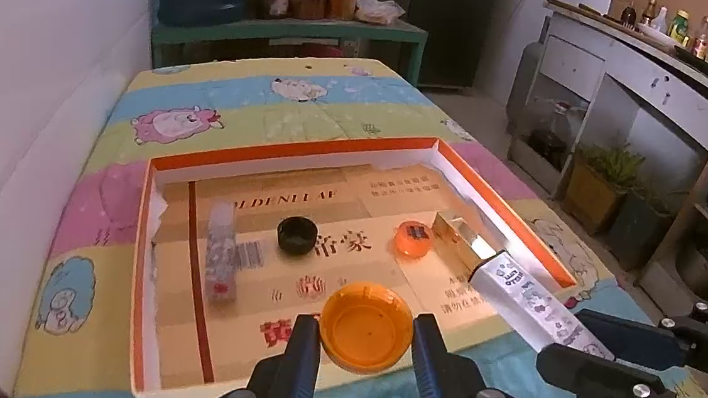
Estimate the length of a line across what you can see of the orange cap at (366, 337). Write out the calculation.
Actual size ≈ 3.0 cm
Endpoints: (366, 282), (366, 373)
Size in the image = 373 - 282 = 91 px
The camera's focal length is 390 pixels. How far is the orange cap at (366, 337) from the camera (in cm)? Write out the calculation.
Distance from the camera = focal length × actual size / size in the image = 390 × 3.0 / 91 = 12.9 cm
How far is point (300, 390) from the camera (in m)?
0.09
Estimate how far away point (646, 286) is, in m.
1.08
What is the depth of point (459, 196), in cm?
37.9
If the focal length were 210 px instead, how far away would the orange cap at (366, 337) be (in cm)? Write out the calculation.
Distance from the camera = focal length × actual size / size in the image = 210 × 3.0 / 91 = 6.9 cm
